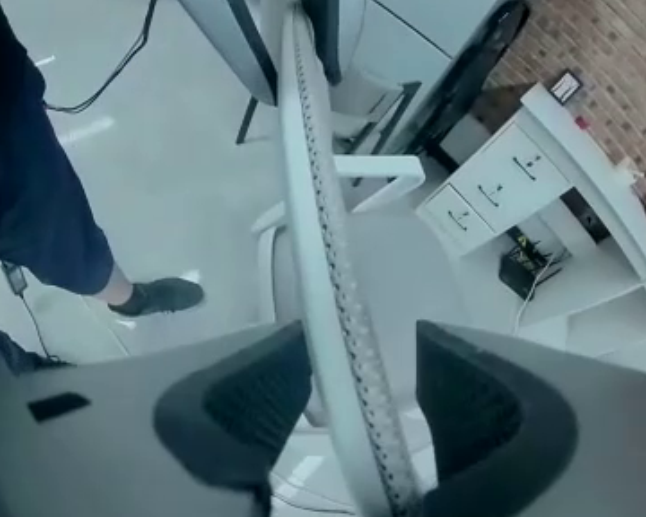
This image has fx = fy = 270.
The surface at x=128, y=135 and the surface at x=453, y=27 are 1259 millimetres apart.
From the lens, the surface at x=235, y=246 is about 930 millimetres away.
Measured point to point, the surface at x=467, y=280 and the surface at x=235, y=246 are 1021 millimetres apart.
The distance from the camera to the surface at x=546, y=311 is 1067 millimetres.
